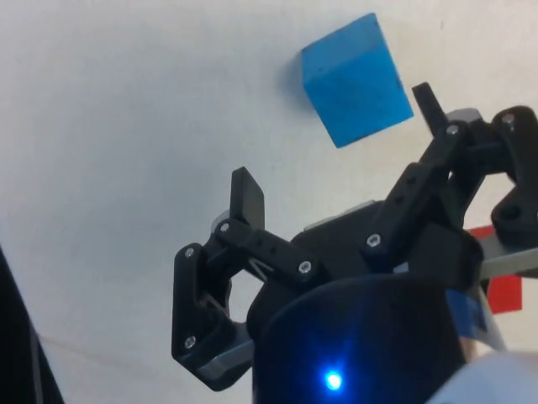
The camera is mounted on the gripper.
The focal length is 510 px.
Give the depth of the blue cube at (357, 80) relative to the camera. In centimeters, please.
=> 28.3
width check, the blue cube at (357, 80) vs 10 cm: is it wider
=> No
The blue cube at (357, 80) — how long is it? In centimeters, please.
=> 6.9
